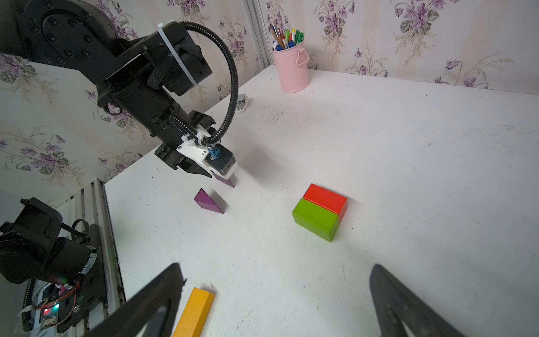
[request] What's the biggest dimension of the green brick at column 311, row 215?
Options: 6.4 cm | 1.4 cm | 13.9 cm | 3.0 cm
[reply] 6.4 cm
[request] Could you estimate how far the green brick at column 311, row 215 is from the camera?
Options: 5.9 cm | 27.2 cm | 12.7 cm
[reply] 27.2 cm
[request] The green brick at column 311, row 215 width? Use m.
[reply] 0.036 m
